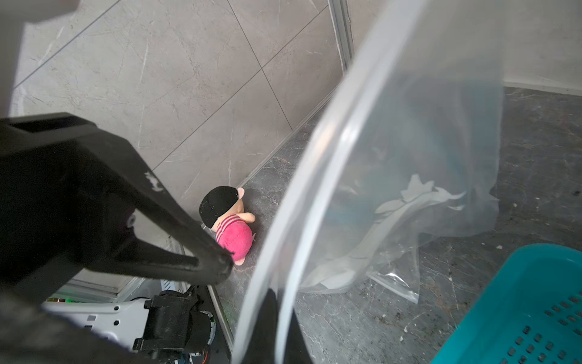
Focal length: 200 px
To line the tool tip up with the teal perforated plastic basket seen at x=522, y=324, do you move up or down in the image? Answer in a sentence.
Pointing the TCP at the teal perforated plastic basket means moving it in the image down.
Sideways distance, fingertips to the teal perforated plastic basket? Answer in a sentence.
Measured left/right from the fingertips, the teal perforated plastic basket sits 28.4cm to the right.
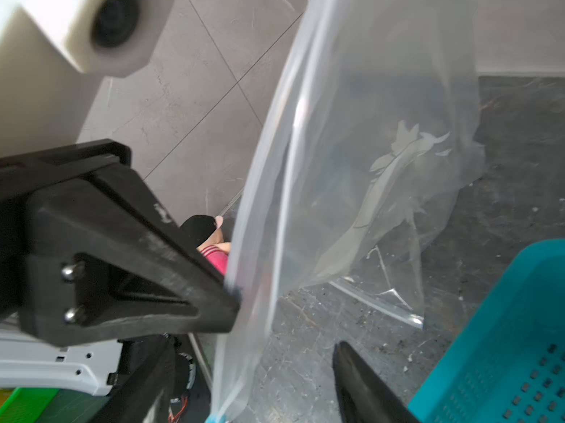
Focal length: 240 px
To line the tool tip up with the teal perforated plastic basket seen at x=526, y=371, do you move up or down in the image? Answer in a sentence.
Pointing the TCP at the teal perforated plastic basket seen at x=526, y=371 means moving it in the image down.
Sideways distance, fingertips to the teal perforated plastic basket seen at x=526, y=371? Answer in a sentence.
Measured left/right from the fingertips, the teal perforated plastic basket seen at x=526, y=371 sits 26.7cm to the right.
